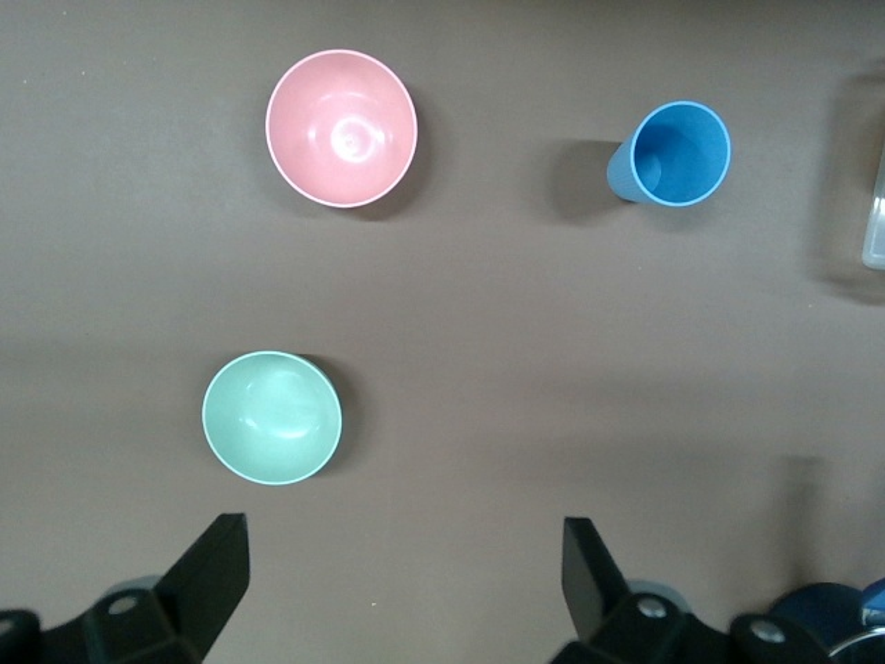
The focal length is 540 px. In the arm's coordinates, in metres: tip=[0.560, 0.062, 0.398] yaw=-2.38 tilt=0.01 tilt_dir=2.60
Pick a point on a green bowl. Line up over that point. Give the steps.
Green bowl: at (271, 408)
Spot straight below the gripper: (430, 342)
Gap right in the picture ≈ -0.170 m
Gap up in the picture ≈ -0.070 m
Picture right, in the arm's axes = (cos(yaw), sin(yaw)) = (cos(-2.38), sin(-2.38)) = (-0.724, -0.690)
Picture up, in the arm's axes = (-sin(yaw), cos(yaw)) = (0.690, -0.724)
Move = gap right × picture right + gap up × picture up = -0.170 × (-0.724, -0.690) + (-0.070) × (0.690, -0.724) = (0.075, 0.168) m
New position = tip + move = (0.560, 0.062) + (0.075, 0.168) = (0.635, 0.230) m
Distance to move = √(0.075² + 0.168²) = 0.184 m
Lined up to begin with (within 0.02 m)? 0.184 ≥ 0.02, so no
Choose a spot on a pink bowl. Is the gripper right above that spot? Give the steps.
Pink bowl: at (342, 123)
Spot straight below the gripper: (430, 342)
Gap right in the picture ≈ -0.083 m
Gap up in the picture ≈ 0.217 m
Picture right, in the arm's axes = (cos(yaw), sin(yaw)) = (cos(-2.38), sin(-2.38)) = (-0.724, -0.690)
Picture up, in the arm's axes = (-sin(yaw), cos(yaw)) = (0.690, -0.724)
Move = gap right × picture right + gap up × picture up = -0.083 × (-0.724, -0.690) + 0.217 × (0.690, -0.724) = (0.210, -0.100) m
New position = tip + move = (0.560, 0.062) + (0.210, -0.100) = (0.770, -0.038) m
Distance to move = √(0.210² + (-0.100)²) = 0.233 m
Lined up (within 0.02 m)? 0.233 ≥ 0.02, so no
